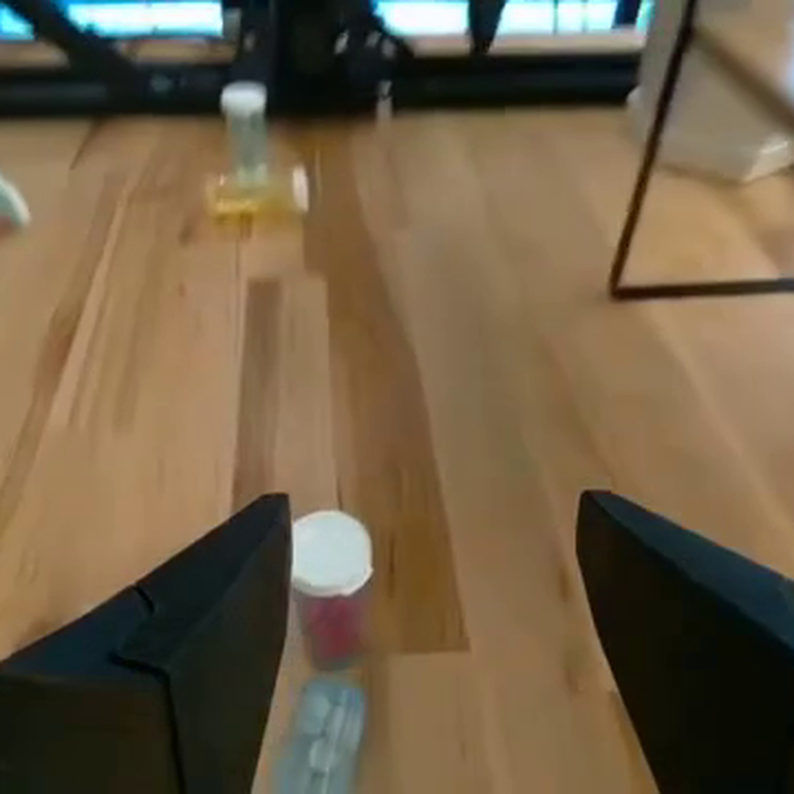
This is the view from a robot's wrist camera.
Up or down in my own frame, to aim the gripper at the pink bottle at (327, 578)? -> down
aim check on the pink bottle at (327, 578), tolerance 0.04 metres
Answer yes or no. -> no
